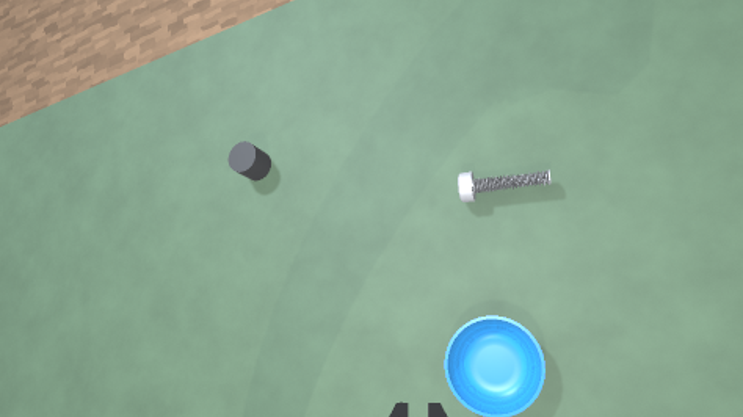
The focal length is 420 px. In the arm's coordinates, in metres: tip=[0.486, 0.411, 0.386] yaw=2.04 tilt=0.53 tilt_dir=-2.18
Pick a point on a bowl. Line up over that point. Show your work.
Bowl: at (494, 367)
Spot straight below the gripper: (500, 356)
Offset right in the image ~ -0.005 m
Offset up in the image ~ -0.011 m
Image right, in the arm's axes = (cos(yaw), sin(yaw)) = (cos(2.04), sin(2.04)) = (-0.452, 0.892)
Image up, in the arm's axes = (-sin(yaw), cos(yaw)) = (-0.892, -0.452)
Move = offset right * image right + offset up * image up = -0.005 * (-0.452, 0.892) + (-0.011) * (-0.892, -0.452) = (0.012, 0.001) m
New position = tip + move = (0.486, 0.411) + (0.012, 0.001) = (0.498, 0.412) m
Distance to move = sqrt(0.012**2 + 0.001**2) = 0.012 m
Lined up to begin with (within 0.02 m)? 0.012 < 0.02, so yes
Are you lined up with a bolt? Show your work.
Bolt: at (497, 185)
Spot straight below the gripper: (500, 356)
Offset right in the image ~ 0.004 m
Offset up in the image ~ 0.169 m
Image right, in the arm's axes = (cos(yaw), sin(yaw)) = (cos(2.04), sin(2.04)) = (-0.452, 0.892)
Image up, in the arm's axes = (-sin(yaw), cos(yaw)) = (-0.892, -0.452)
Move = offset right * image right + offset up * image up = 0.004 * (-0.452, 0.892) + 0.169 * (-0.892, -0.452) = (-0.153, -0.073) m
New position = tip + move = (0.486, 0.411) + (-0.153, -0.073) = (0.333, 0.338) m
Distance to move = sqrt((-0.153)**2 + (-0.073)**2) = 0.170 m
Lined up (within 0.02 m)? 0.170 >= 0.02, so no
